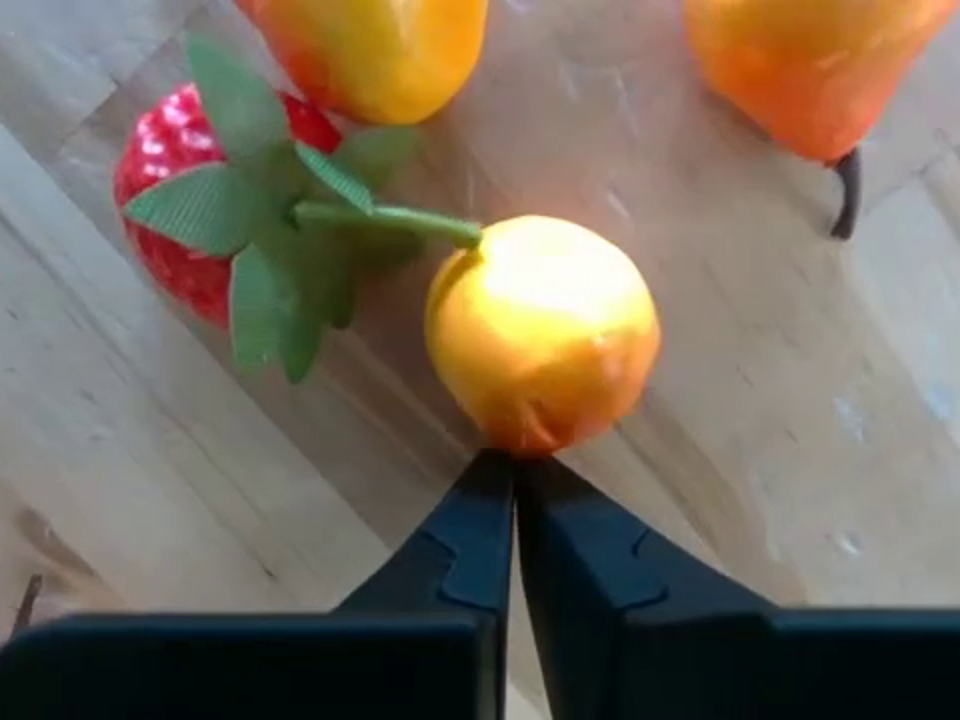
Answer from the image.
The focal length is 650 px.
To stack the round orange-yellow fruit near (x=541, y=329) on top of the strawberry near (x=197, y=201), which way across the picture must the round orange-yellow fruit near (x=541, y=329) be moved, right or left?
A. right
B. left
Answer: B
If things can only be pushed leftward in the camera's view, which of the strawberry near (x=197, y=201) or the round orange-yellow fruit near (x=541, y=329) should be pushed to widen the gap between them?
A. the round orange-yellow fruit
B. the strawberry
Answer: B
